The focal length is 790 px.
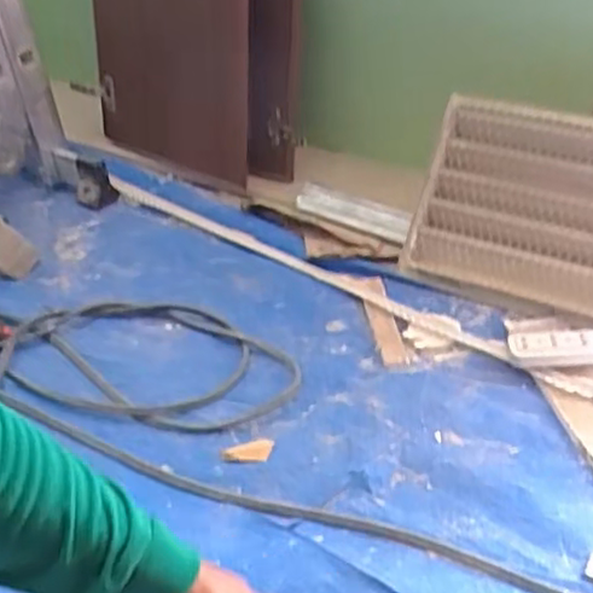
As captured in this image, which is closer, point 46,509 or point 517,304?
point 46,509

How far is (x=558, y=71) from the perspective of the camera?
1438 millimetres

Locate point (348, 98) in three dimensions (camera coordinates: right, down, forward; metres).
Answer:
(0.115, -0.427, 1.779)

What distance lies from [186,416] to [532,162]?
1.925 feet

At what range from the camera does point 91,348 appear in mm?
1150

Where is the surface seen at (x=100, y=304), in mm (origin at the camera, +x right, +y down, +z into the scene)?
(-295, 16, 1205)

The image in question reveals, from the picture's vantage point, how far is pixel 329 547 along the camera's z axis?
838mm

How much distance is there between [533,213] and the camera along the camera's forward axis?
3.588 ft

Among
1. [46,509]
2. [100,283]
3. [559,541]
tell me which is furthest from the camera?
[100,283]

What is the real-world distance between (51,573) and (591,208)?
2.803 ft

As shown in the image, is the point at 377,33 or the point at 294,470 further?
the point at 377,33

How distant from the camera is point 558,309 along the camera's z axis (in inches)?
42.39

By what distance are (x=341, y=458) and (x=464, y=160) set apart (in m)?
0.486

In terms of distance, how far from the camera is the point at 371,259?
48.01 inches

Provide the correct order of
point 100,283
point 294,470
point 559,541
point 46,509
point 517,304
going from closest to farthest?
point 46,509, point 559,541, point 294,470, point 517,304, point 100,283

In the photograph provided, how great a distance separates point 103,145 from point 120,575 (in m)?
1.287

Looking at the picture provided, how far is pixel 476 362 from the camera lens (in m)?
1.033

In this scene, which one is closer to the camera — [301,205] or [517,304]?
[517,304]

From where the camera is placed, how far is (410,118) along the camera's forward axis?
1735 millimetres

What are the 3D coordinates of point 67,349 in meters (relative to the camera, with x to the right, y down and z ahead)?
(-0.333, 0.080, 1.151)

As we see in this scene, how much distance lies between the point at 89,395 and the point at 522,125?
2.300ft

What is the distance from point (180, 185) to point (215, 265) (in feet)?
0.845

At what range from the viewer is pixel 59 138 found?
1.478 m
